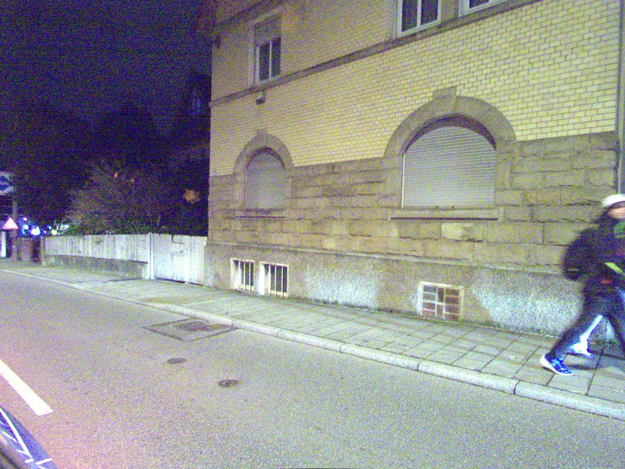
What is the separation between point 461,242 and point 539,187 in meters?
1.32

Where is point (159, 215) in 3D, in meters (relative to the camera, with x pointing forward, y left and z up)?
(18.24, 7.08, 0.86)

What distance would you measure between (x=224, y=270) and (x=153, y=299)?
1885 mm

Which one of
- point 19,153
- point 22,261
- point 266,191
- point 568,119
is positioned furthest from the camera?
point 19,153

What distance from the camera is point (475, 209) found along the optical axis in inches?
234

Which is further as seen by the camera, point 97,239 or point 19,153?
point 19,153

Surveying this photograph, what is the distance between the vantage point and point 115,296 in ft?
33.2

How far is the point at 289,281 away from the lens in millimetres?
8709

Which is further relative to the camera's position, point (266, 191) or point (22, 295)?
point (22, 295)

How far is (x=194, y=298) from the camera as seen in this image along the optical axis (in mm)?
9200

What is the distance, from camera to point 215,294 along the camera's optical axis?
32.5 ft

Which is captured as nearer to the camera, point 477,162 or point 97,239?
point 477,162

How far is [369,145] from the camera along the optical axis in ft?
24.2

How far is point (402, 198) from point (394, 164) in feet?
2.00

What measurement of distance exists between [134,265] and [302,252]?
823 centimetres

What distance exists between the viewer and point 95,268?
1654 cm

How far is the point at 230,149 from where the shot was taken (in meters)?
10.4

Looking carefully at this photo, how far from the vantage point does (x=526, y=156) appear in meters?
5.53

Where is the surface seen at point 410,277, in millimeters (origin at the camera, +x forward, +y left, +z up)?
(6704, -1699, -718)

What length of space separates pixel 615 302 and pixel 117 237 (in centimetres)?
1552

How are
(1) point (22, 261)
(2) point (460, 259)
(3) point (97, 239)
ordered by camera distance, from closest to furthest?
1. (2) point (460, 259)
2. (3) point (97, 239)
3. (1) point (22, 261)

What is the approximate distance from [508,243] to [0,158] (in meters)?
32.4

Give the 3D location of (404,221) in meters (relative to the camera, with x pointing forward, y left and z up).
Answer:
(6.84, -1.62, 0.23)
